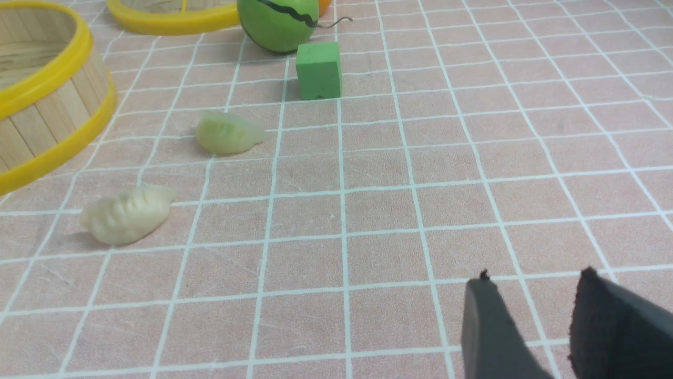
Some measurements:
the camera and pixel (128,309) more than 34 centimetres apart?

No.

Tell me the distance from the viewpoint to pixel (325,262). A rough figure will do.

Roughly 27 centimetres.

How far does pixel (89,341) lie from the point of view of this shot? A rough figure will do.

Roughly 25 centimetres.

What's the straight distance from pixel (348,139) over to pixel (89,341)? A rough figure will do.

Roughly 21 centimetres.

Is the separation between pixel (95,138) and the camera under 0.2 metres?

No.

